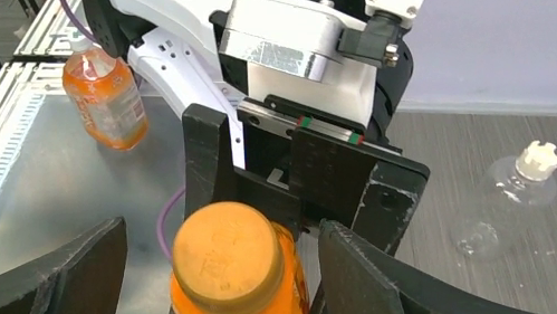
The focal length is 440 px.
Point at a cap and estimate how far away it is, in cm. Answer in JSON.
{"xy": [540, 159], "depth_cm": 42.6}
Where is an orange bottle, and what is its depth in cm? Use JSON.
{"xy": [98, 83], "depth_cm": 59.6}
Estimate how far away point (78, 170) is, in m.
0.704
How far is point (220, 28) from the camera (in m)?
0.311
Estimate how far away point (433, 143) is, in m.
0.678
